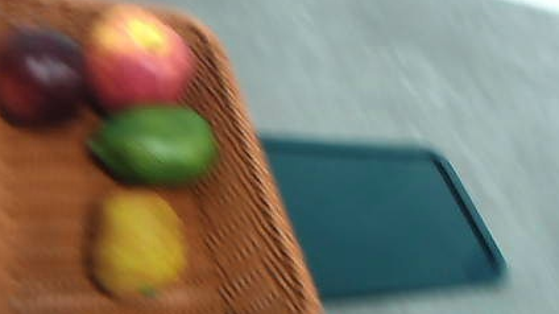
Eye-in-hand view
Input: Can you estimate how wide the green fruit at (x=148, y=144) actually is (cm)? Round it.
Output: 5 cm
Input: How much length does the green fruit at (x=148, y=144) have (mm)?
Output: 84 mm
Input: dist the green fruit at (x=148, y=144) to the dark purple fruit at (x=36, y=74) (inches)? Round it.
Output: 3 in
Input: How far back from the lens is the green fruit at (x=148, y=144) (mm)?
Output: 382 mm
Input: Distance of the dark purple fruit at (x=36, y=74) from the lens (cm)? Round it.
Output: 37 cm
